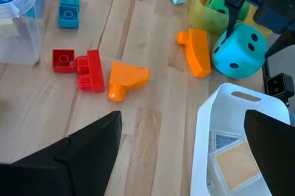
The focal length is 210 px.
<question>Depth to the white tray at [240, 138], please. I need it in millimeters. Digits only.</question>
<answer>364</answer>
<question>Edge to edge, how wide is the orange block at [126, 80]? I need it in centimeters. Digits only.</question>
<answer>5</answer>
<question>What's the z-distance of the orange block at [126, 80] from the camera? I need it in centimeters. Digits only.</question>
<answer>33</answer>
